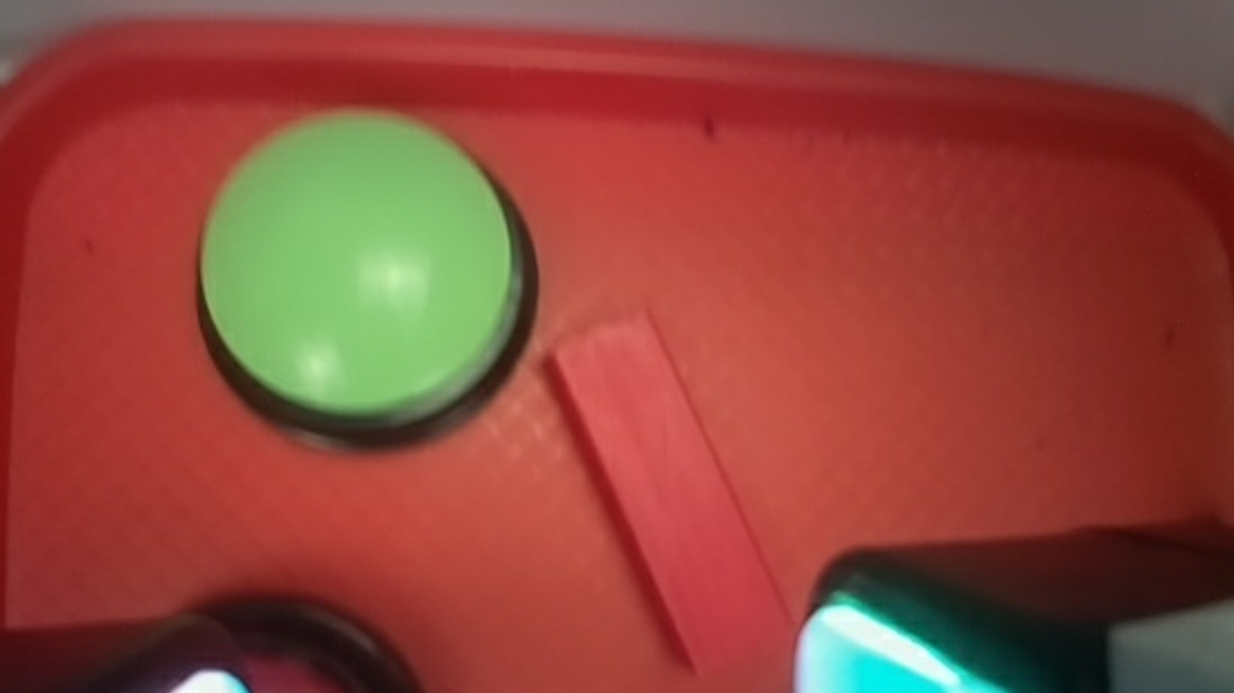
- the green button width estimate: 7.2 centimetres.
